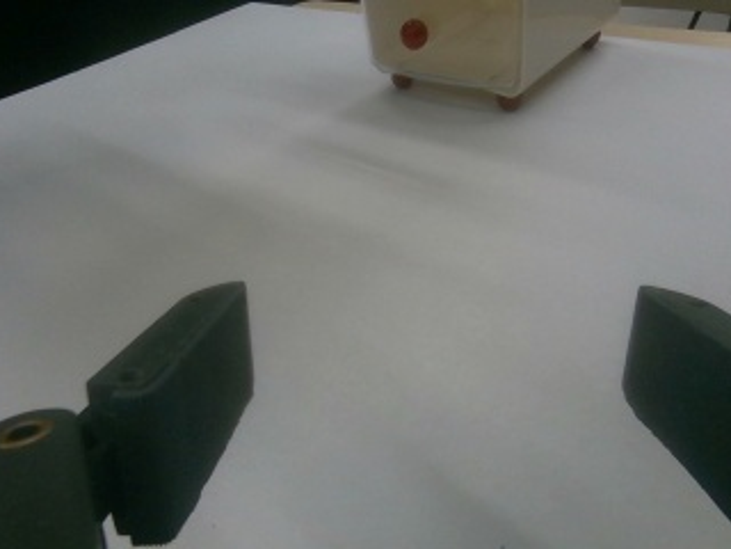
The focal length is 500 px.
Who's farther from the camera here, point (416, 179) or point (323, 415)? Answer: Point (416, 179)
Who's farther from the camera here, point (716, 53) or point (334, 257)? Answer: Point (716, 53)
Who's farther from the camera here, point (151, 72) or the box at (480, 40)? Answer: Point (151, 72)
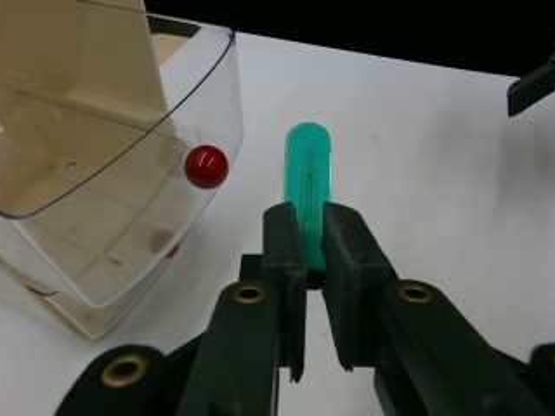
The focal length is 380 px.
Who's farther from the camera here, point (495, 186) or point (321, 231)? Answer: Point (495, 186)
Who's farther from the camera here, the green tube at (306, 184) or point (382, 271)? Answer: The green tube at (306, 184)
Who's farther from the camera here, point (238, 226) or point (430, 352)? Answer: Point (238, 226)
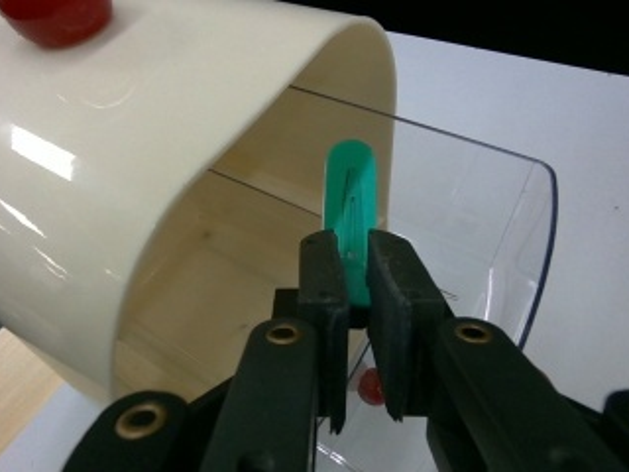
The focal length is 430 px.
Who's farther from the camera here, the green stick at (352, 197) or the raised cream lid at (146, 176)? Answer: The green stick
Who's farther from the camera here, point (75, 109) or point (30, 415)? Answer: Point (30, 415)
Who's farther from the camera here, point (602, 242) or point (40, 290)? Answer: Point (602, 242)
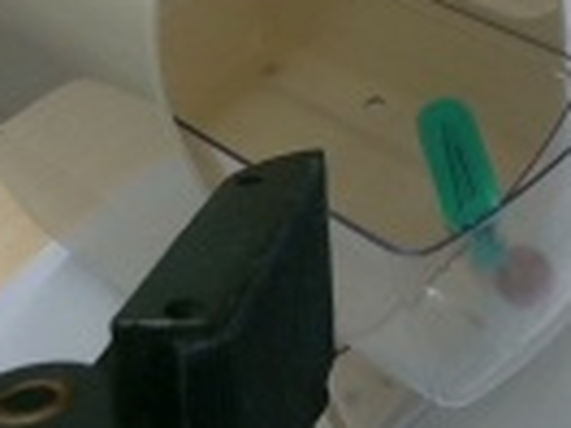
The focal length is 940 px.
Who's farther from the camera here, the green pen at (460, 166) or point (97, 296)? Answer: Point (97, 296)
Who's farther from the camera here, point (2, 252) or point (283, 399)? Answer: Point (2, 252)
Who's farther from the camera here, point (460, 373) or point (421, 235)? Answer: Point (421, 235)
